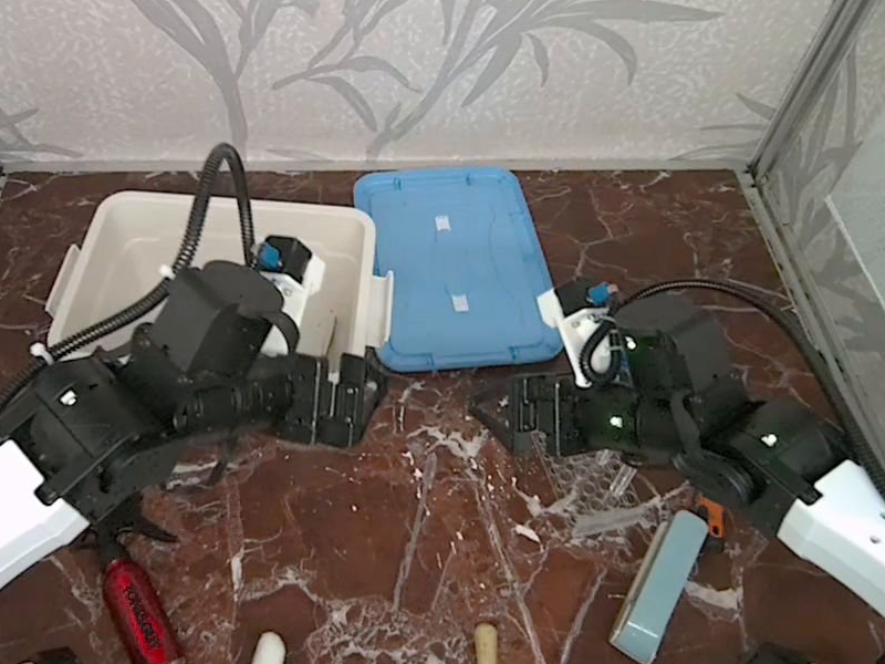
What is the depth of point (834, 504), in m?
0.501
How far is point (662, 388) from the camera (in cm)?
59.6
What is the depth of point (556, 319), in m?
0.704
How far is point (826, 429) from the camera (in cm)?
54.1
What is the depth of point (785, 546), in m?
0.534
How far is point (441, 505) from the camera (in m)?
0.909
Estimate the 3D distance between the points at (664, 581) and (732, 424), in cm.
32.2
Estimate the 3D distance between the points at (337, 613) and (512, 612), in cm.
17.9
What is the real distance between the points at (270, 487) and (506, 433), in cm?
34.0
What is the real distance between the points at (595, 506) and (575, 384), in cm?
26.8
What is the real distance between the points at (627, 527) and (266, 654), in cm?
41.1
